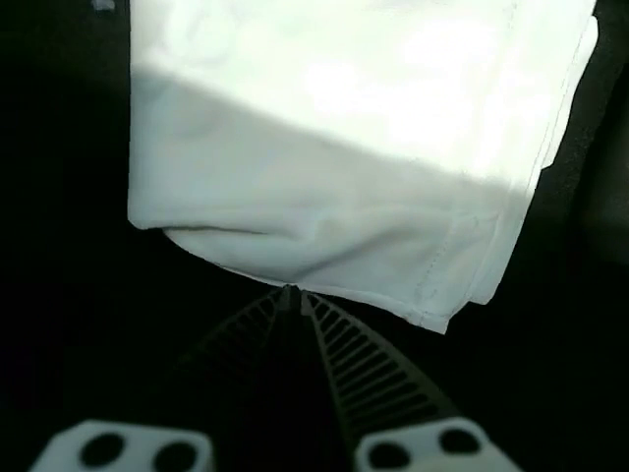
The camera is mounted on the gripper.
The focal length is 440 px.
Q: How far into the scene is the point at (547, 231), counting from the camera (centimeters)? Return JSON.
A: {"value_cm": 21}
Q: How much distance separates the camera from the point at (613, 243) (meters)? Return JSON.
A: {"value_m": 0.19}
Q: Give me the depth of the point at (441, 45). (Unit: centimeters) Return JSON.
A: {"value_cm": 18}
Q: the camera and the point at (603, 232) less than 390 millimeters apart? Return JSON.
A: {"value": true}
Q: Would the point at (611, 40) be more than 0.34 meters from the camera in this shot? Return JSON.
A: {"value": false}
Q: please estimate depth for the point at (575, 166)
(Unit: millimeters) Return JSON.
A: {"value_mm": 197}
